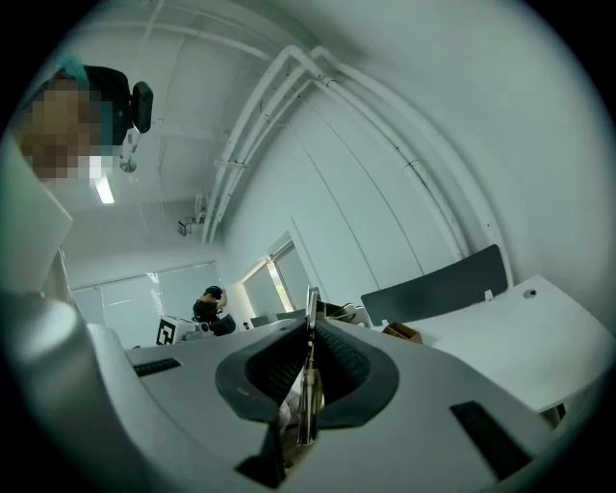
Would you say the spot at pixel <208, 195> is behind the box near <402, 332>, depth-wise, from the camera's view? Yes.
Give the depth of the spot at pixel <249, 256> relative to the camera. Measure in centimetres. That's 215.5 centimetres.
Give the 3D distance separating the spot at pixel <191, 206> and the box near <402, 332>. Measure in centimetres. Roughly 399.3 centimetres in a straight line.
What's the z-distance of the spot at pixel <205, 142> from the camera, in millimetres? I'd say 1617 millimetres.
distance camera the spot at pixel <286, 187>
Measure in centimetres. Close to 140.1 centimetres.
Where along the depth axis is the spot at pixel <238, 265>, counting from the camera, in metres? Estimated at 2.556 metres.
